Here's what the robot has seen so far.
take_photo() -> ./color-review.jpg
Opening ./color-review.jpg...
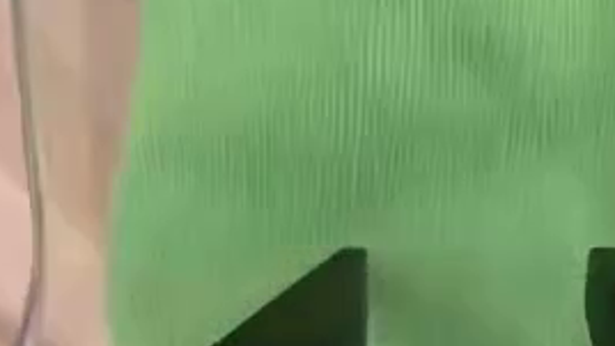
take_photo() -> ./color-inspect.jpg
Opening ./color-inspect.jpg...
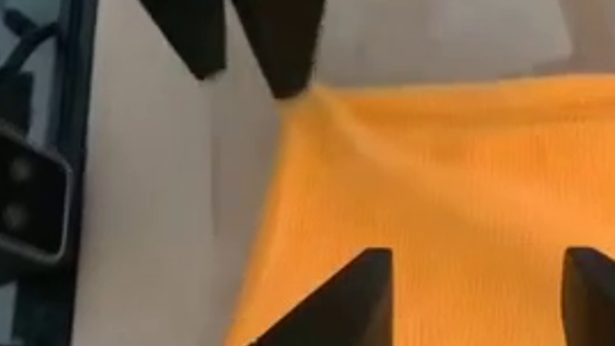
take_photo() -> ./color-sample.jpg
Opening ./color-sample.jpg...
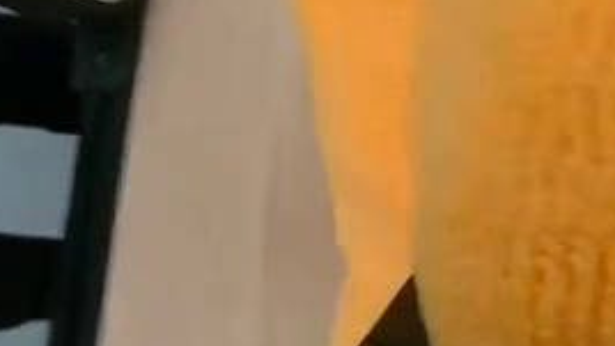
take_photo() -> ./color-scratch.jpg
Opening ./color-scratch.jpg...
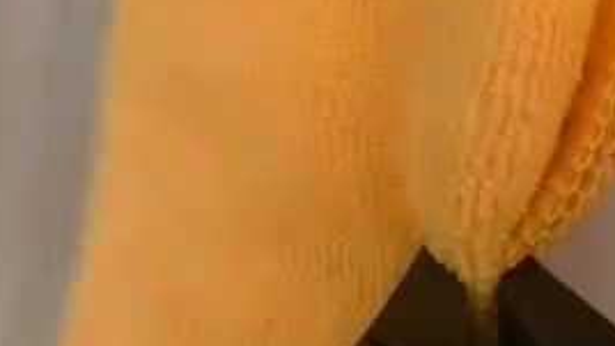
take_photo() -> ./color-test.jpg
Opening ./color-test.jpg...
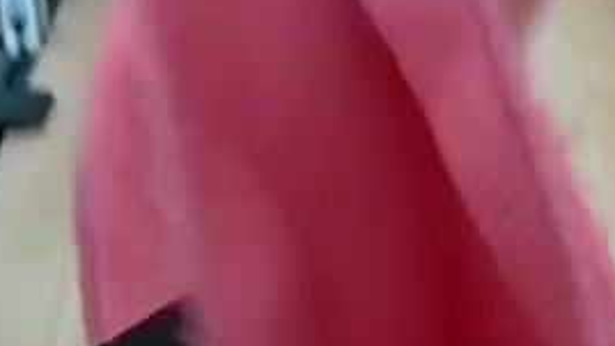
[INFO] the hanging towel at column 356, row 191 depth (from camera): 93 millimeters.
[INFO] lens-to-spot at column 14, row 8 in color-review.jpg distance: 235 millimeters.
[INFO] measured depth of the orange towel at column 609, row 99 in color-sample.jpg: 62 millimeters.
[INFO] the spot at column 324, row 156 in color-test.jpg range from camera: 93 millimeters.
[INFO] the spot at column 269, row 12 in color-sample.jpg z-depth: 196 millimeters.
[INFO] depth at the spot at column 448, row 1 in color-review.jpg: 182 millimeters.
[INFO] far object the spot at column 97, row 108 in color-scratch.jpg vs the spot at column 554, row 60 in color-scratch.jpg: The spot at column 97, row 108 in color-scratch.jpg.
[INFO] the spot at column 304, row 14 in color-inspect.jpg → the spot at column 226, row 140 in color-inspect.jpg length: 87 millimeters.
